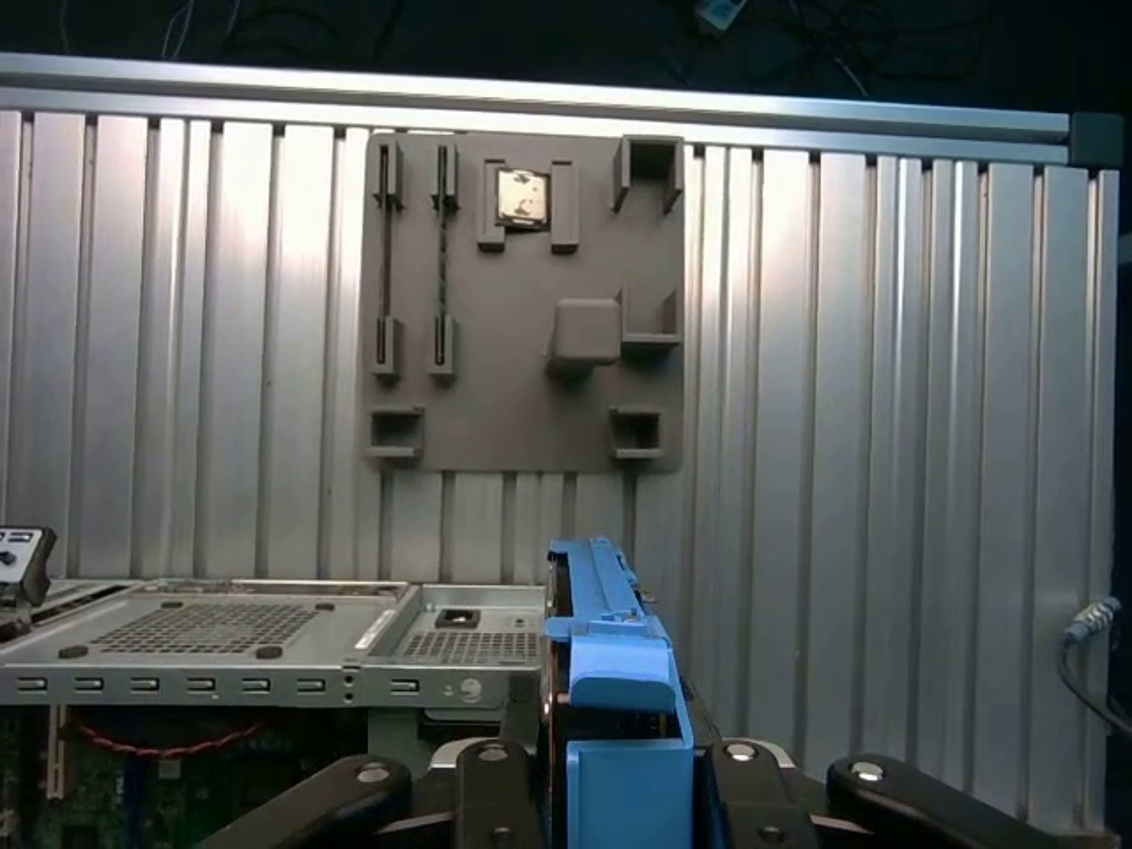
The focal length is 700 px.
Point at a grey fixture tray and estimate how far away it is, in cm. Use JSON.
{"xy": [524, 255], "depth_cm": 45.5}
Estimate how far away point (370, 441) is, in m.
0.415
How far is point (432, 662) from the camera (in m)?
0.289
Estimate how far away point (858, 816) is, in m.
0.100
